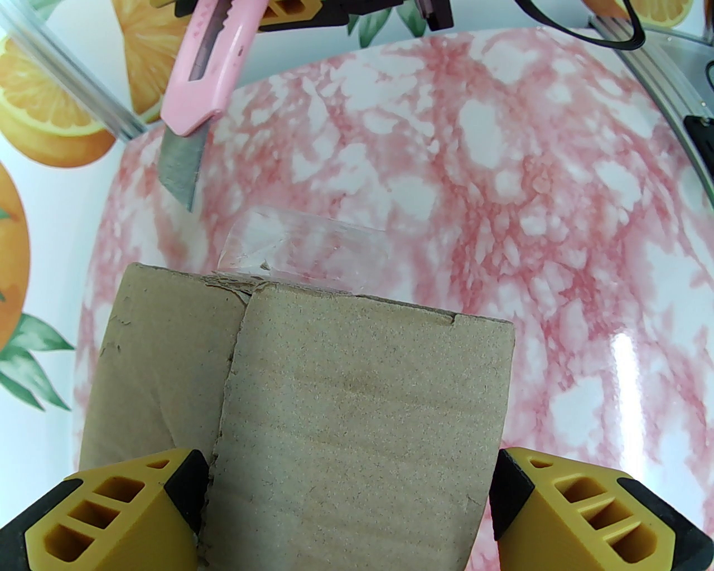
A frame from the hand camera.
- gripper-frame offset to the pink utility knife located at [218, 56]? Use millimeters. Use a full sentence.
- Using the gripper's own axes, the move from the fingertips to the pink utility knife located at [218, 56] is 30 millimeters left, 102 millimeters up and 48 millimeters forward.
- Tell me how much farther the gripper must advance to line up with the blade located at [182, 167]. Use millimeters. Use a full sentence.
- In the gripper's forward direction, the gap from the tips to the blade located at [182, 167] measures 41 millimeters.
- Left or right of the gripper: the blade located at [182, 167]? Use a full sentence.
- In this image, the blade located at [182, 167] sits on the gripper's left.
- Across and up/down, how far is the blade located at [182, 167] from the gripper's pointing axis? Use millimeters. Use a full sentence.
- To center the blade located at [182, 167] on the tool axis, the gripper moves 40 millimeters left and 69 millimeters up.
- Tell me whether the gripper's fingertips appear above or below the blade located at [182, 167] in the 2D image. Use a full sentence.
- In the 2D image, the gripper's fingertips are below the blade located at [182, 167].
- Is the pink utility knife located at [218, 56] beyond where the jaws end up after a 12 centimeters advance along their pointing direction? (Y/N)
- N
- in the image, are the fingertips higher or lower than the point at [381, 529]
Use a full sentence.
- The fingertips are higher in the image.
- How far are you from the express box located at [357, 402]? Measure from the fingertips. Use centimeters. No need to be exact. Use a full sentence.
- From the end effector fingertips to the express box located at [357, 402] it is 2 centimeters.
